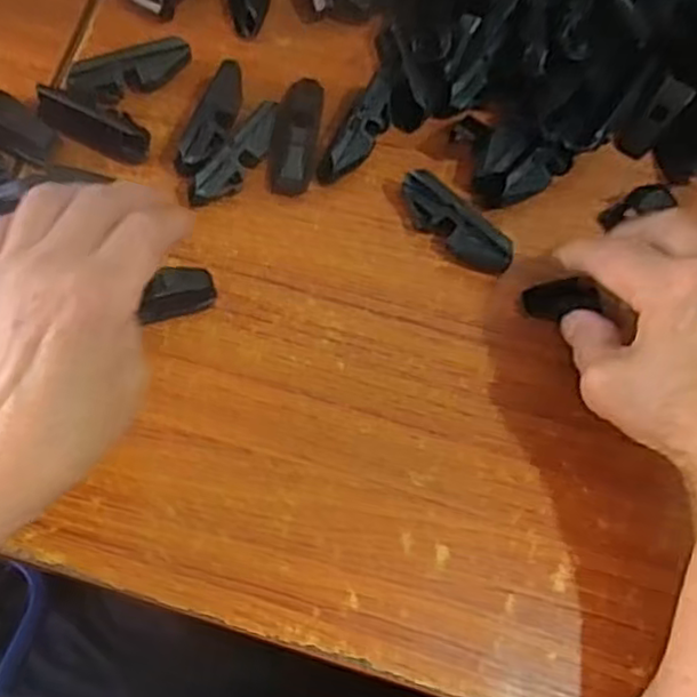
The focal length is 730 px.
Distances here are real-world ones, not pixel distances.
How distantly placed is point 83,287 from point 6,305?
3.2 centimetres

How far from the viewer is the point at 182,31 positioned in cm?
46.9

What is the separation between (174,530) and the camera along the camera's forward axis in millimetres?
337

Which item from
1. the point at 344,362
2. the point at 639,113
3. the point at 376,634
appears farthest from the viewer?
the point at 639,113

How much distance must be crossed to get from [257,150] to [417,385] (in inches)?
6.29

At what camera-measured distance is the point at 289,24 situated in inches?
18.93

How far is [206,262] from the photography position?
402mm

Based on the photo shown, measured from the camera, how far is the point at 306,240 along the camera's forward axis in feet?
1.369

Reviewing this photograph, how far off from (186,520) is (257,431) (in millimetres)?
58

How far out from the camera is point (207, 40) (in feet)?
1.537

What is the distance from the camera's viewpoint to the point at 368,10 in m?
0.483

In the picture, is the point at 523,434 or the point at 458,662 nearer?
the point at 458,662

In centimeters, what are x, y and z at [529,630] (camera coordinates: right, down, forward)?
(8.2, 13.3, 34.9)

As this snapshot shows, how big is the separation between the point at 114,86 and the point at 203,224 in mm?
102

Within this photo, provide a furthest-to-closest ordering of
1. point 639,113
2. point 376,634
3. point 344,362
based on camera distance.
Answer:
point 639,113 > point 344,362 > point 376,634

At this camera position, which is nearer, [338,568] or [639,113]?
[338,568]

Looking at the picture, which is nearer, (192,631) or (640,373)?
(640,373)

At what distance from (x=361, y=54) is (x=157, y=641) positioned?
372mm

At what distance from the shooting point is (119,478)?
34.0 cm

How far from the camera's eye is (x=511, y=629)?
34.7cm

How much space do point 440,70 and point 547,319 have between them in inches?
6.27

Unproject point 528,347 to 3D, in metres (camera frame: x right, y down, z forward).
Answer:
(0.090, 0.003, 0.413)

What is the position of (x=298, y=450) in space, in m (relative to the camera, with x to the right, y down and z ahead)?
(-0.026, 0.052, 0.362)
